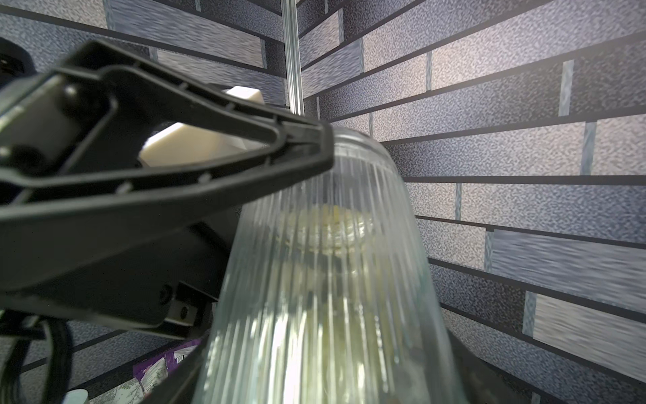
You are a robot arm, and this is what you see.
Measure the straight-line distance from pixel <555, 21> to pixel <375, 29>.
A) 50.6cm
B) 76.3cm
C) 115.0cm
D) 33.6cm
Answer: D
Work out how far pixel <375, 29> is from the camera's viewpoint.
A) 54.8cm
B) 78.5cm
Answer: A
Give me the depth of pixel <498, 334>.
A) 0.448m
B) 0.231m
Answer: A
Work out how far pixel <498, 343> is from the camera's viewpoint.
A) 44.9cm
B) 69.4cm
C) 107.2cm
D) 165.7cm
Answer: A
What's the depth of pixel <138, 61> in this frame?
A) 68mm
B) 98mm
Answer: A
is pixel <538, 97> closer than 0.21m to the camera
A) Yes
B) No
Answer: B
